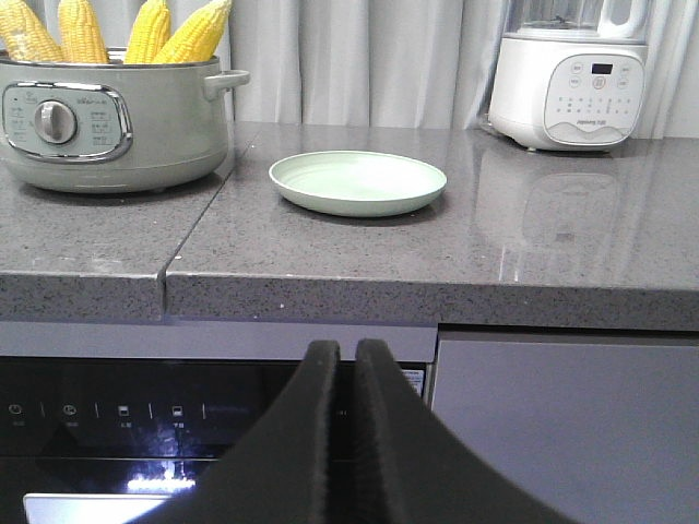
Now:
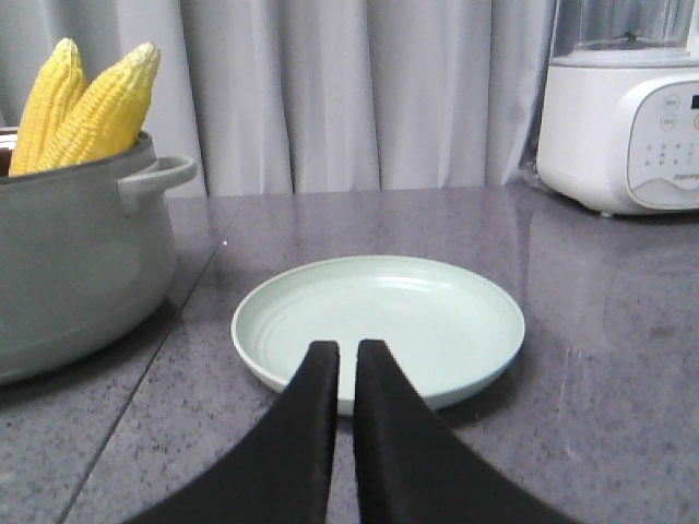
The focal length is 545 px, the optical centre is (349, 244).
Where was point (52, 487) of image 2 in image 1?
[176, 229]
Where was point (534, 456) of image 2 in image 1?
[436, 236]
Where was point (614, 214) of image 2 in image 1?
[536, 148]
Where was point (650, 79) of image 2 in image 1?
[565, 50]
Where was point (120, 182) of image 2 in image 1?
[205, 78]
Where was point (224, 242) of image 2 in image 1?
[252, 146]
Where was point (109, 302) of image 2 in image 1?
[196, 151]
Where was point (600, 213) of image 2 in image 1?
[527, 148]
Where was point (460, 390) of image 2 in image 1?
[400, 201]
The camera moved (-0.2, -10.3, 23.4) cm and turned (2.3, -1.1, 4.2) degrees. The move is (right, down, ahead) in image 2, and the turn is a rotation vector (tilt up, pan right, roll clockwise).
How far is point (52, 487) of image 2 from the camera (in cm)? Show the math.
Same point in image 1: (176, 229)
Lens distortion: small
With the camera's turn undone = (176, 229) rotated by (-2.3, 1.1, -4.2) degrees = (188, 263)
Disparity in y = 263 - 487 = -224 px
Pixels from centre = 263 - 244 = 19 px
Depth = (focal length * move down - pixels from centre * move ahead) / disparity = (545 * (-10.3) - 19 * 23.4) / (-224) = (-5613.5 - 444.6) / (-224) = -6058.1 / (-224) = 27.0 cm
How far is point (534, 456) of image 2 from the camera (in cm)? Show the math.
Same point in image 1: (436, 236)
Lens distortion: small
With the camera's turn undone = (436, 236) rotated by (-2.3, 1.1, -4.2) degrees = (447, 251)
Disparity in y = 251 - 456 = -205 px
Pixels from centre = 251 - 244 = 7 px
Depth = (focal length * move down - pixels from centre * move ahead) / disparity = (545 * (-10.3) - 7 * 23.4) / (-205) = (-5613.5 - 163.8) / (-205) = -5777.3 / (-205) = 28.2 cm
